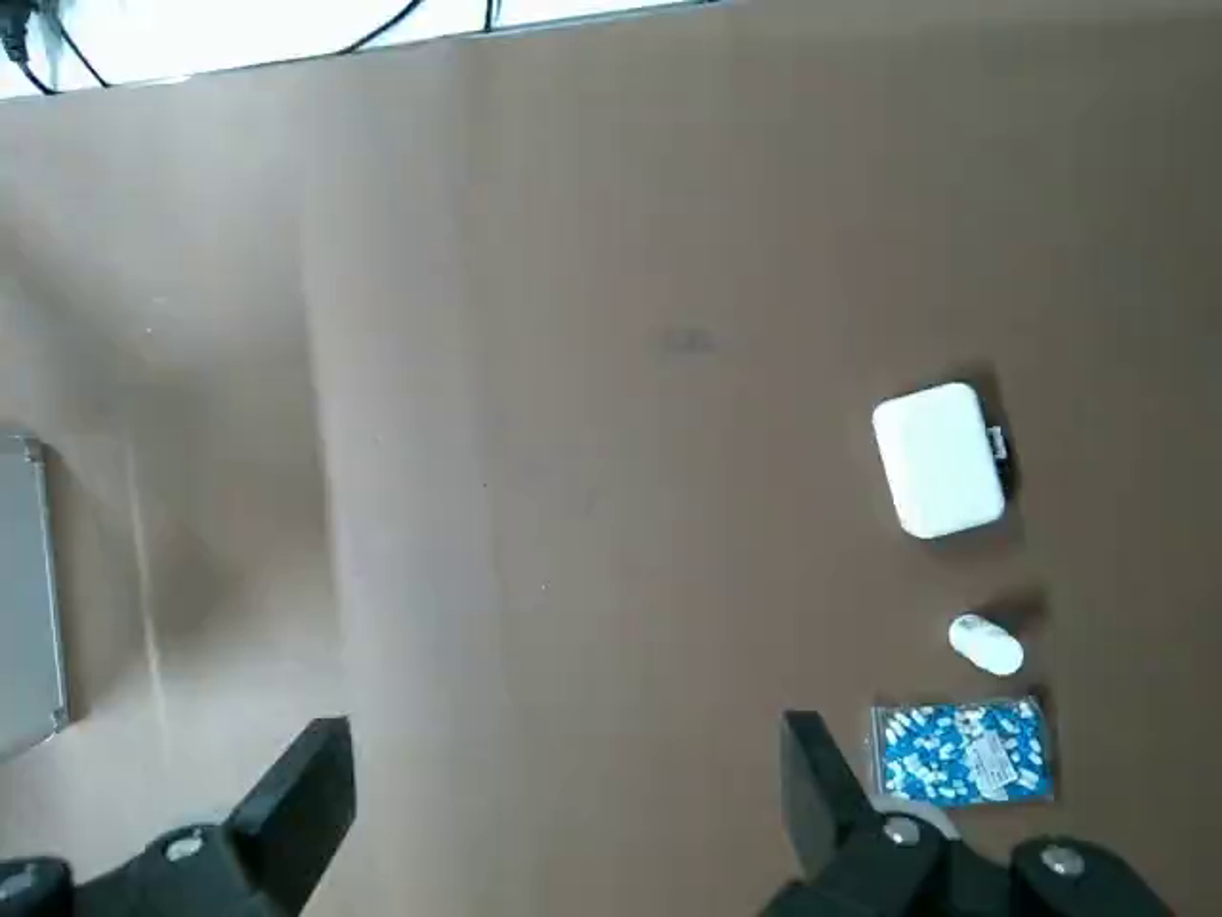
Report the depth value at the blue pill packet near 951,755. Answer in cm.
57.7cm
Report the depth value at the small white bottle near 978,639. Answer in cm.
54.6cm
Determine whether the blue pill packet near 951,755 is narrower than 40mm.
No
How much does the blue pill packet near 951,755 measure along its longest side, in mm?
136mm
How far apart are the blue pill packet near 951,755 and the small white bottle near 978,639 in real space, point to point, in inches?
4.1in
